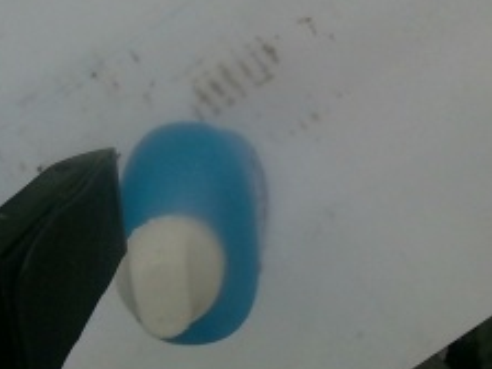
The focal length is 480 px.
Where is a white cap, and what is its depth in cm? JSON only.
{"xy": [172, 264], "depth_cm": 14.0}
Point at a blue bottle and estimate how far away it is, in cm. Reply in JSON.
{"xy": [192, 176], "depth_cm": 16.8}
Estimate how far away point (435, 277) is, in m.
0.33
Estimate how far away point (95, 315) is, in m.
0.33
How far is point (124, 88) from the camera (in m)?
0.34
